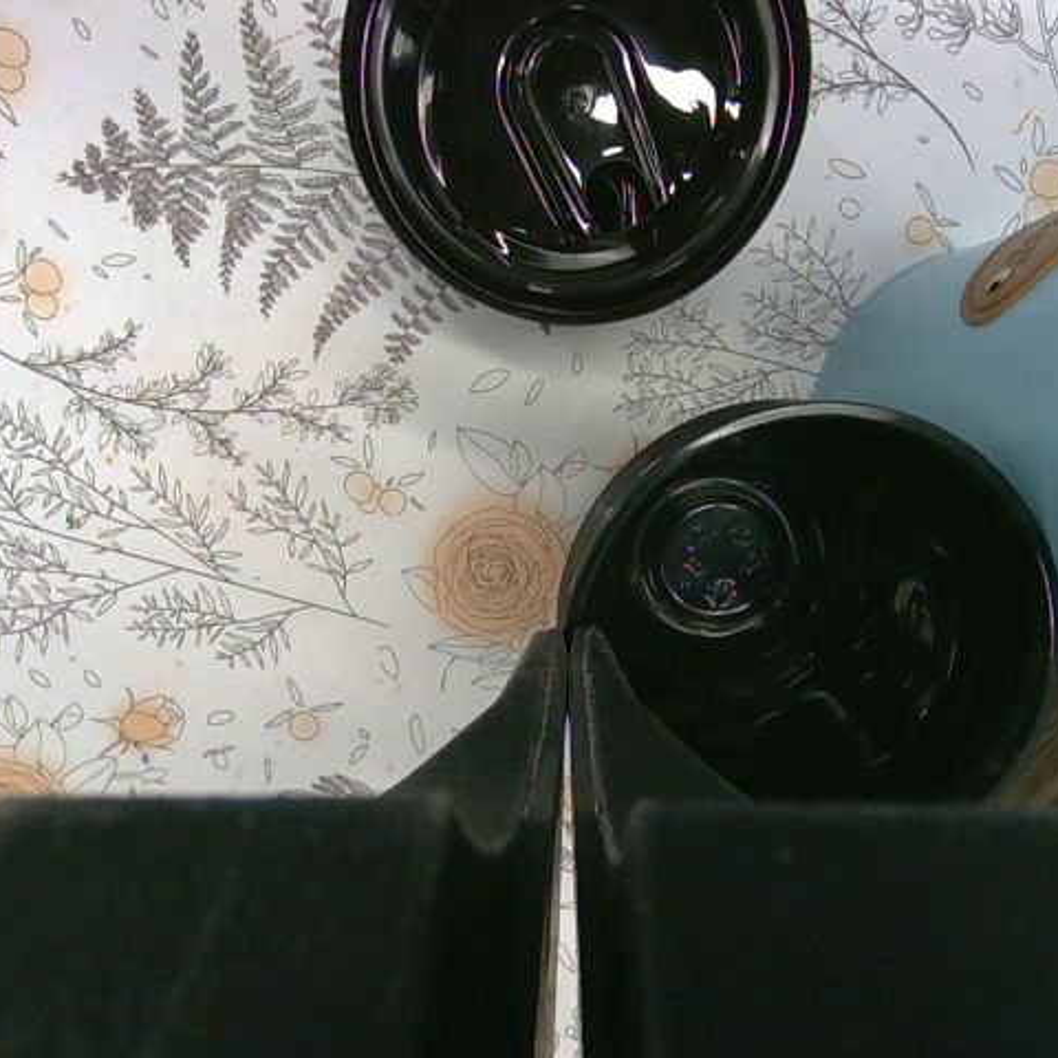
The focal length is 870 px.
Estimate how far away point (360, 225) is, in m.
0.246
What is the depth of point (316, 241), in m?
0.245
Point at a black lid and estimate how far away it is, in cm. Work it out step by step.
Position in the image: (574, 159)
Edge pixels: (358, 160), (792, 160)
Size in pixels = 792 - 358 = 434 px
Real size ≈ 8.4 cm
Distance from the camera = focal length × real size / size in pixels = 870 × 8.4 / 434 = 16.8 cm
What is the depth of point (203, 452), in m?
0.253
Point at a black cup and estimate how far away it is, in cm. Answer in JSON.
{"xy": [814, 583], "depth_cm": 20.6}
